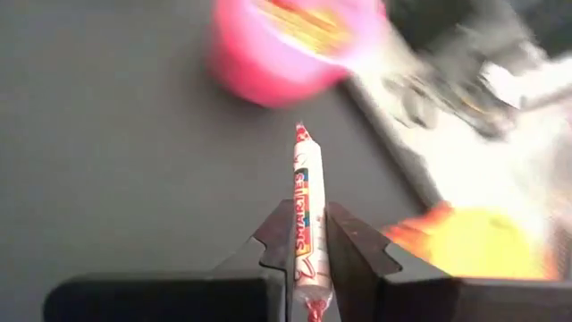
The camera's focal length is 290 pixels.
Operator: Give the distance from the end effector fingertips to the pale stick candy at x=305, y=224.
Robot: about 0.011 metres
